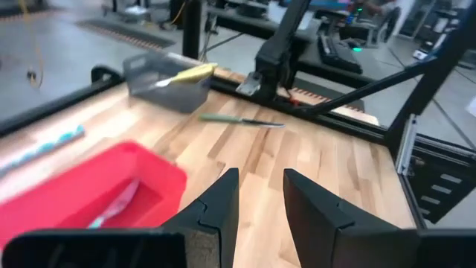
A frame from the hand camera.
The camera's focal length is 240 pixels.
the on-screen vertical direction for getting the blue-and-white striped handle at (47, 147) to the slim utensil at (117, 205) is down
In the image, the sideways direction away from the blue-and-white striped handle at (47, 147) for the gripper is right.
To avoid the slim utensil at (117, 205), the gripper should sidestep right.
